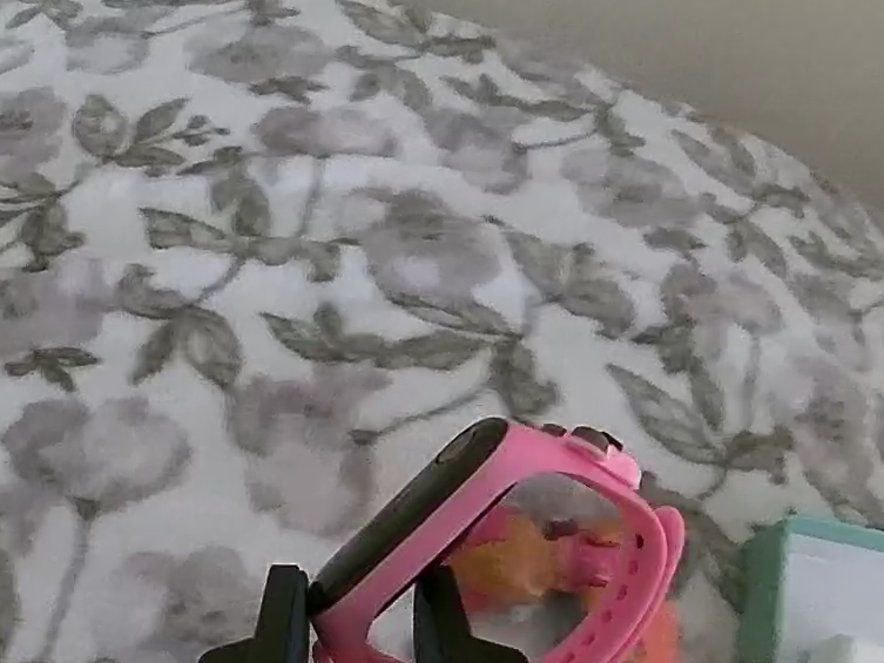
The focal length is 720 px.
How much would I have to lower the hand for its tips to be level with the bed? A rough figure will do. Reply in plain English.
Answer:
To bring its tips level with the bed, the hand must descend 10cm.
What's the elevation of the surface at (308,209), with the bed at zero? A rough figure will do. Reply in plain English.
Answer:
The surface at (308,209) is 0cm above the bed.
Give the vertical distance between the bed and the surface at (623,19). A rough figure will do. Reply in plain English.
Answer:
Relative to the bed, the height of the surface at (623,19) is 2cm.
